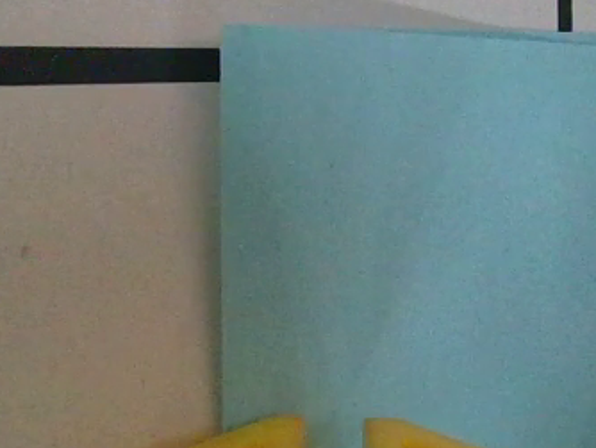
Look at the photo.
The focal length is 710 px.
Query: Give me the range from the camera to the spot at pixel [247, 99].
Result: 8.7 centimeters
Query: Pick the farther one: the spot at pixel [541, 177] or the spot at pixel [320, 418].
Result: the spot at pixel [541, 177]
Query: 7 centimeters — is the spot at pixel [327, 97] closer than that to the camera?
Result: no
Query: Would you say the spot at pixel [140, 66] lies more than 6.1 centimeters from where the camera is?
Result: yes
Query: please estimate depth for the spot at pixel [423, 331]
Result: 10.7 centimeters
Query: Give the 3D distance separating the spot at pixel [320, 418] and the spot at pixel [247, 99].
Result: 4.5 centimeters
